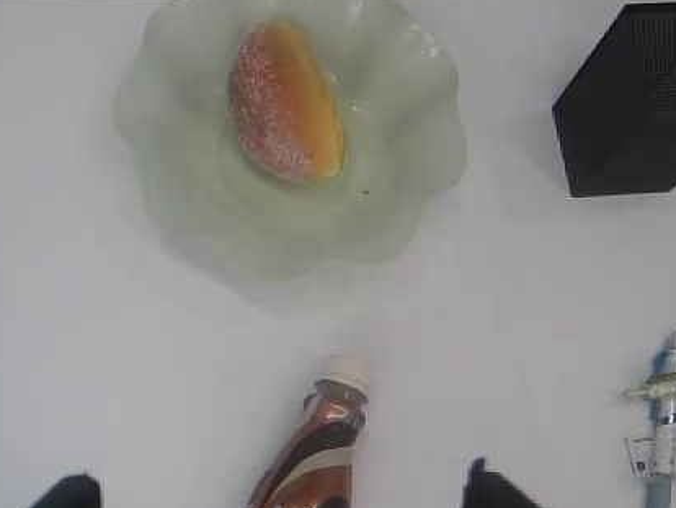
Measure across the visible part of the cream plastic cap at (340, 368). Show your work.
Real span: about 2.6 cm
Endpoints: (325, 363), (368, 379)
Span in pixels = sqrt((368 - 325)^2 + (379 - 363)^2) = 46 px
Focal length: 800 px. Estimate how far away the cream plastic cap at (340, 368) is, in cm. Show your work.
Distance = focal length * real span / span in pixels = 800 * 2.6 / 46 = 45.2 cm
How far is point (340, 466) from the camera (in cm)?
44.2
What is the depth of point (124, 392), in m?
0.494
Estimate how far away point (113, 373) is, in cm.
49.7
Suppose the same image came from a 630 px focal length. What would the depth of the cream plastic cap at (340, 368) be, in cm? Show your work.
Distance = focal length * real span / span in pixels = 630 * 2.6 / 46 = 35.6 cm
